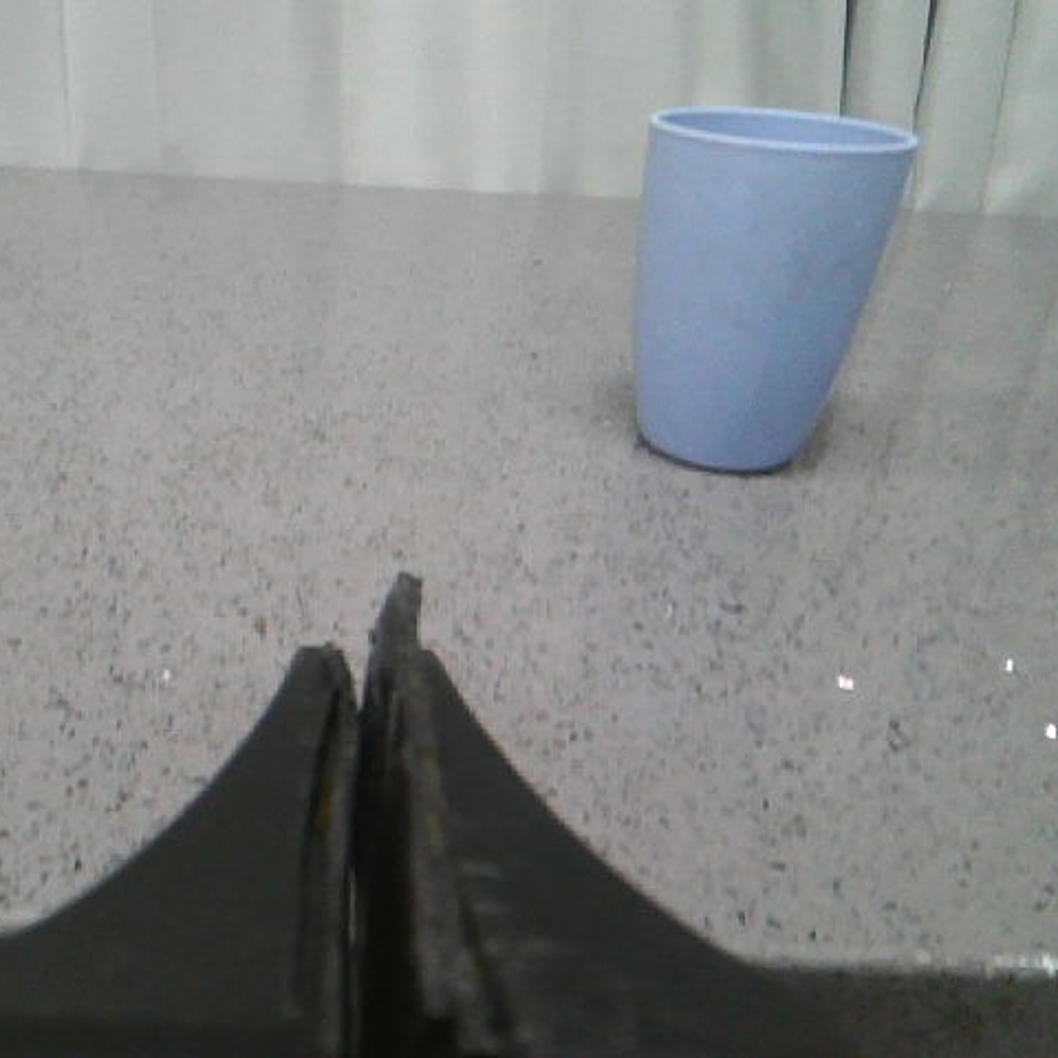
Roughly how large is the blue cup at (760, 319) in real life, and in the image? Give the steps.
Actual size ≈ 12.2 cm
Endpoints: (742, 470), (786, 111)
Size in pixels = √((786 − 742)² + (470 − 111)²) = 362 px
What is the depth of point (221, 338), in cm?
46.1
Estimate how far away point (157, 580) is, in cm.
28.5
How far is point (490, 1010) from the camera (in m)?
0.061
